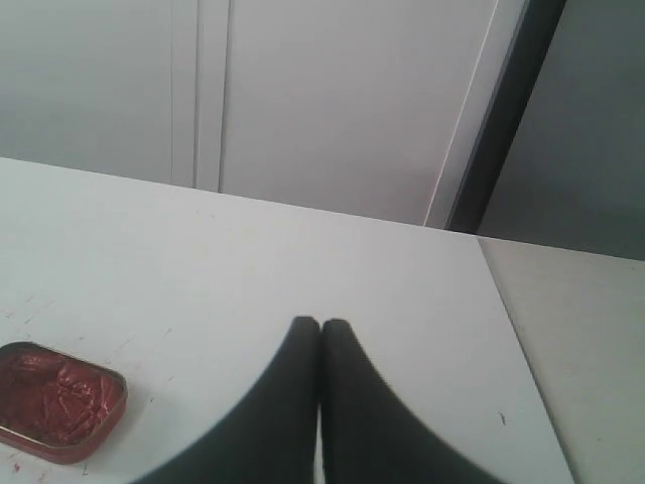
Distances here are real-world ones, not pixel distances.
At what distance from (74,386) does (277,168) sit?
0.54 m

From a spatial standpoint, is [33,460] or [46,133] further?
[46,133]

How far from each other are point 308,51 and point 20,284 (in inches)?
20.72

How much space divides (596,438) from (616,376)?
104 millimetres

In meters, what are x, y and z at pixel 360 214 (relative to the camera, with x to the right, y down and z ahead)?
(0.074, -0.010, 0.944)

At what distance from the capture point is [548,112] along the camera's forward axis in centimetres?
81.3

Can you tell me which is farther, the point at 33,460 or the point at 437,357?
the point at 437,357

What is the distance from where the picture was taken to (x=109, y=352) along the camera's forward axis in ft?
1.65

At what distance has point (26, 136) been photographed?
3.083ft

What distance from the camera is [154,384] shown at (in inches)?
18.81

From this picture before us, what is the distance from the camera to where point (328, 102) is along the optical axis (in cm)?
83.9

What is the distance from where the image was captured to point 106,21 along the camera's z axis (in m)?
0.82

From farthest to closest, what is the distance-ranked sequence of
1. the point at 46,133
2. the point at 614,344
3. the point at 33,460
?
1. the point at 46,133
2. the point at 614,344
3. the point at 33,460

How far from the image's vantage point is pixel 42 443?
40.0 cm

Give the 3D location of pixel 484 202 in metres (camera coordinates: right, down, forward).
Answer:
(0.286, -0.030, 0.874)

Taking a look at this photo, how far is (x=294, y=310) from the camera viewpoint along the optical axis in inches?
23.08

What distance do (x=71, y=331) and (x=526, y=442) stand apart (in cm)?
46.6

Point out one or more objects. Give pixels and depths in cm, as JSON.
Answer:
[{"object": "red tin", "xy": [55, 398], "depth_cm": 44.3}]
